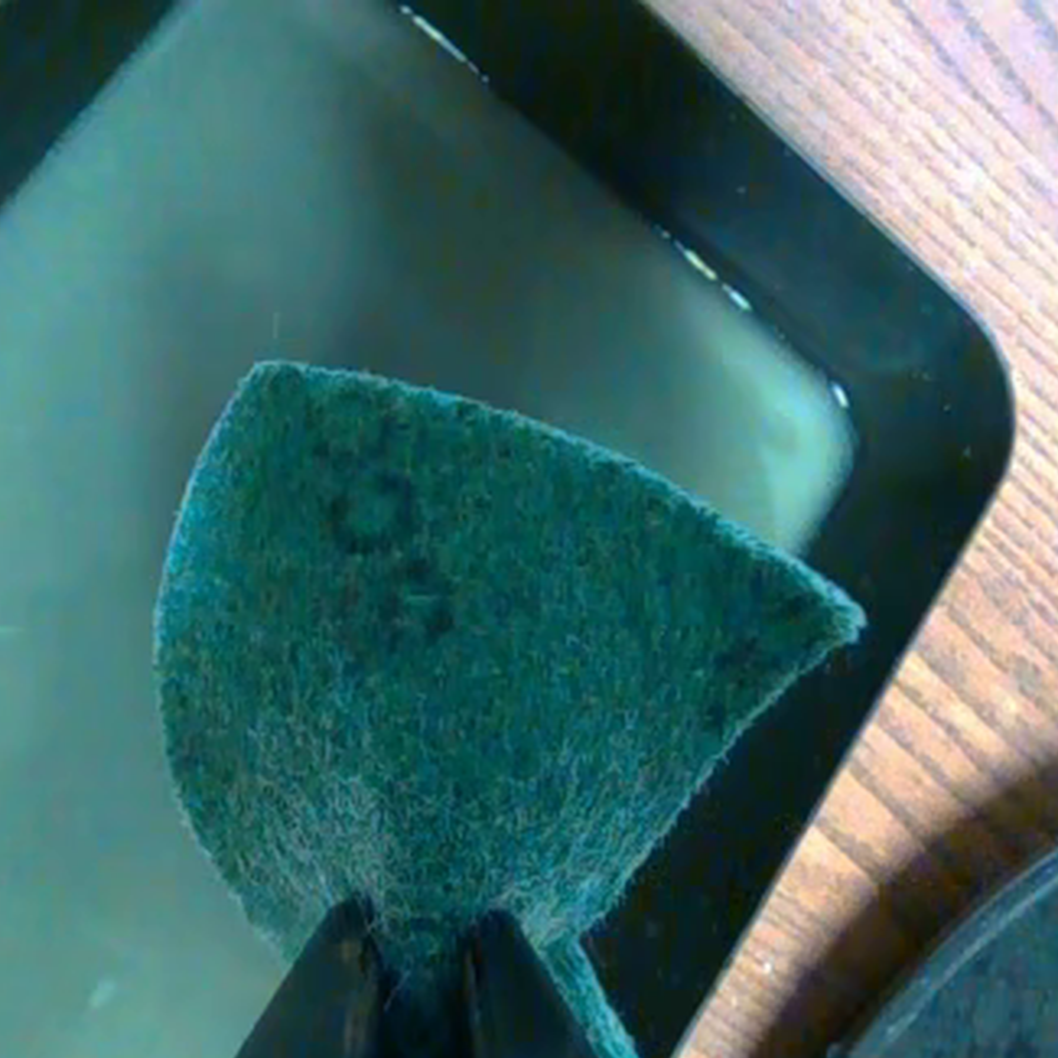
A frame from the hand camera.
I'm wondering whether the sponge at (x=460, y=652) is less wide than 0.034 metres.
[1] No
[2] Yes
[1] No
How far off is the sponge at (x=460, y=652) from whoever took this picture?
[1] 0.060 metres
[2] 0.094 metres
[3] 0.146 metres
[2] 0.094 metres
